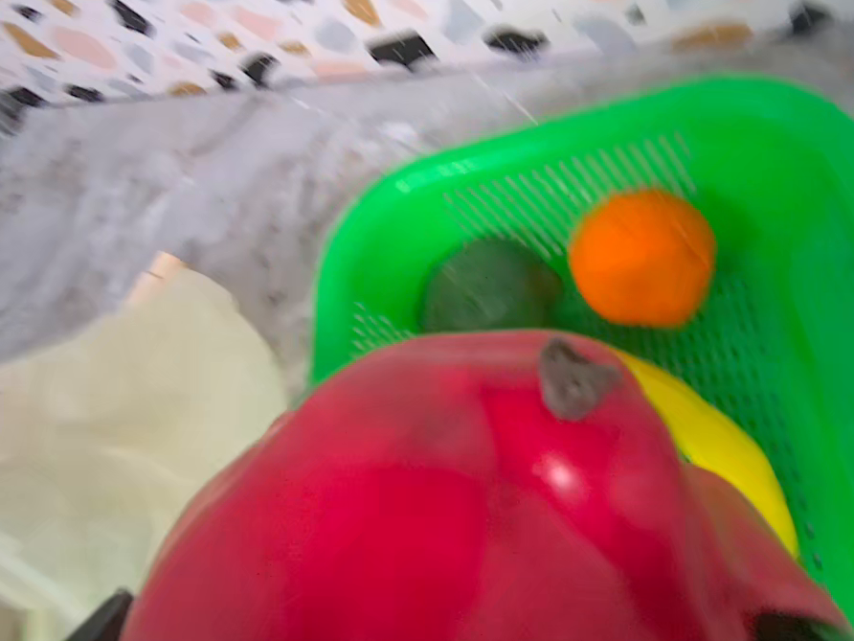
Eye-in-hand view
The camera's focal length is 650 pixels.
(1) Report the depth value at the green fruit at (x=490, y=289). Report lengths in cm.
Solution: 34.8cm
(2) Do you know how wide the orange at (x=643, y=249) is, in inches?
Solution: 2.8in
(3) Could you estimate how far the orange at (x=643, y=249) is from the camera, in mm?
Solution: 318mm
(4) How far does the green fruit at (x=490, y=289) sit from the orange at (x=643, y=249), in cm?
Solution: 8.2cm
